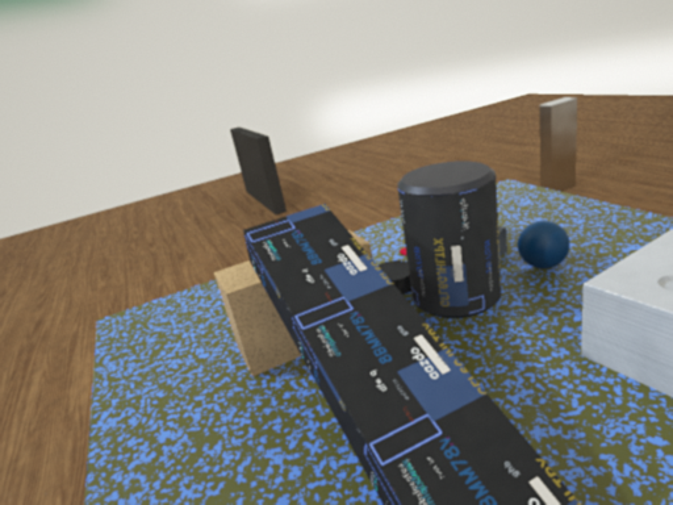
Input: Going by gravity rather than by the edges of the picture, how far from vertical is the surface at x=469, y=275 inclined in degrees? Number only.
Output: 0
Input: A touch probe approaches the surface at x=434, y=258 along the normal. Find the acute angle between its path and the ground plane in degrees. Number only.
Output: 0
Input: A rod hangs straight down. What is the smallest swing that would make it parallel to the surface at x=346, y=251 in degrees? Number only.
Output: 71
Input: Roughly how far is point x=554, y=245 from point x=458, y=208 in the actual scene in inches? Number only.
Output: 4.6
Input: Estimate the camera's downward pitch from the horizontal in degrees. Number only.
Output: 23
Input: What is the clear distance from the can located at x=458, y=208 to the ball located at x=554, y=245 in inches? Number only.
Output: 1.3
